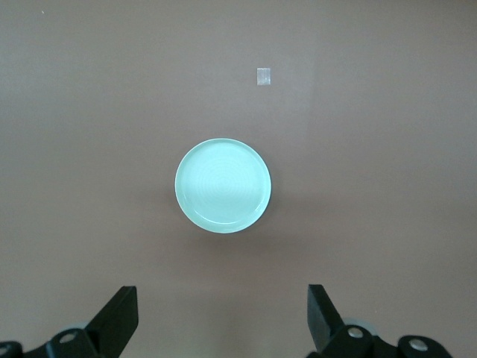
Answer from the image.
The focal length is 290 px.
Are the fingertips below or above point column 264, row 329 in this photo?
In the photo, the fingertips are above point column 264, row 329.
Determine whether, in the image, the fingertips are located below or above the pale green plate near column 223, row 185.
In the image, the fingertips are below the pale green plate near column 223, row 185.
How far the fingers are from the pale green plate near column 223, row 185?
The gap is 41 centimetres.
